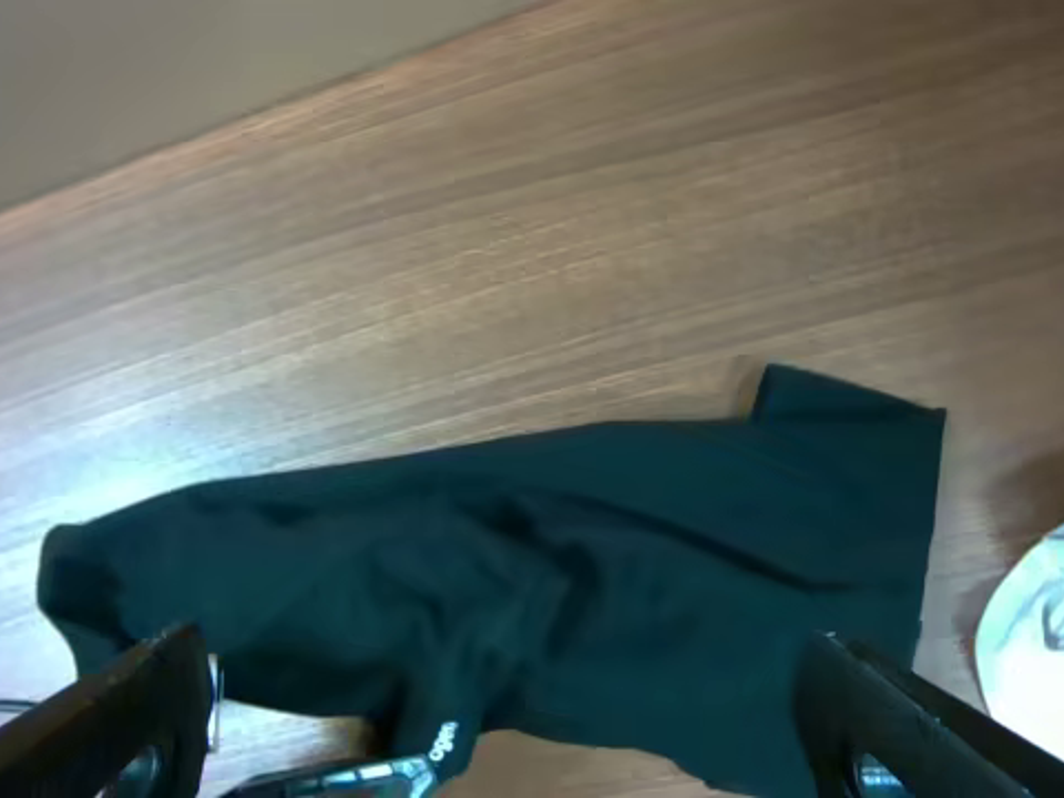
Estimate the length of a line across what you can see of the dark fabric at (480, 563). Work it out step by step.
Real size: about 50.5 cm
Opposite edges: (47, 540), (921, 588)
Apparent size = sqrt((921 - 47)^2 + (588 - 540)^2) = 875 px
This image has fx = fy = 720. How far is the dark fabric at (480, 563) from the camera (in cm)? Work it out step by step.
Depth = focal length * real size / apparent size = 720 * 50.5 / 875 = 41.6 cm
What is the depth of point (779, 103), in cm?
41.8
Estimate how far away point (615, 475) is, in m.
0.391
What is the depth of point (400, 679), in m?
0.391
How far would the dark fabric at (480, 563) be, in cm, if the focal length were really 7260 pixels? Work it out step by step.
Depth = focal length * real size / apparent size = 7260 * 50.5 / 875 = 419.0 cm
